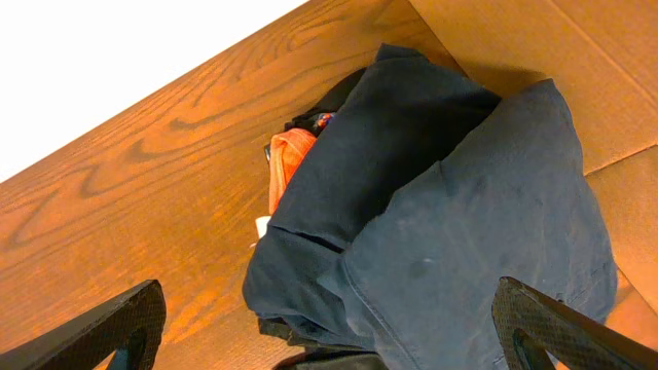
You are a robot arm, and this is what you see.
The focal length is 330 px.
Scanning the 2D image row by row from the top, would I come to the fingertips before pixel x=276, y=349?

Yes.

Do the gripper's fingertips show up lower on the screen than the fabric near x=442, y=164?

Yes.

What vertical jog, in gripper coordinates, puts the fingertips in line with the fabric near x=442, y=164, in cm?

Down: 2.6 cm.

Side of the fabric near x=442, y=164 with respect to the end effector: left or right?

Right!

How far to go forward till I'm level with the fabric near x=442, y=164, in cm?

About 17.7 cm.

